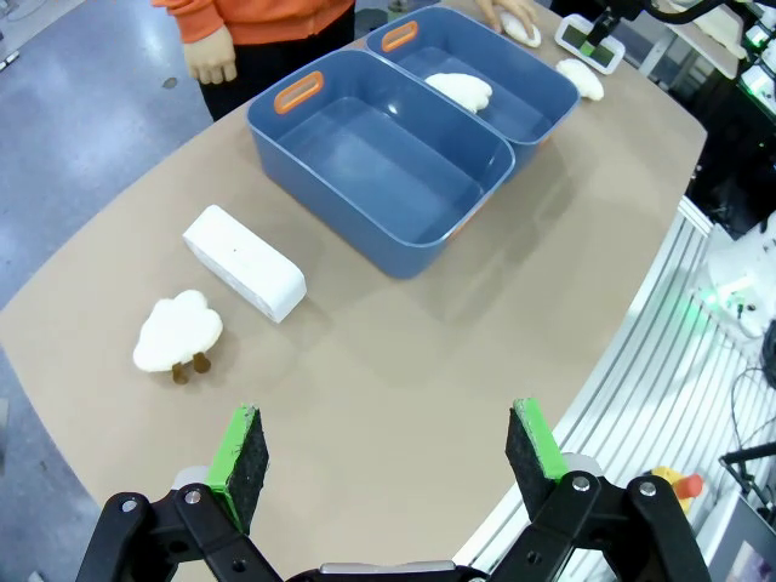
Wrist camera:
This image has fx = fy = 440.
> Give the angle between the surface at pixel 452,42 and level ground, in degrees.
87
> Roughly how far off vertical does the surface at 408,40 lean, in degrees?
6
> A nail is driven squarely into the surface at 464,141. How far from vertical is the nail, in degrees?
85
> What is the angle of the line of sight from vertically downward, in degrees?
23
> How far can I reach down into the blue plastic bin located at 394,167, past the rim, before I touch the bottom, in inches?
3.4
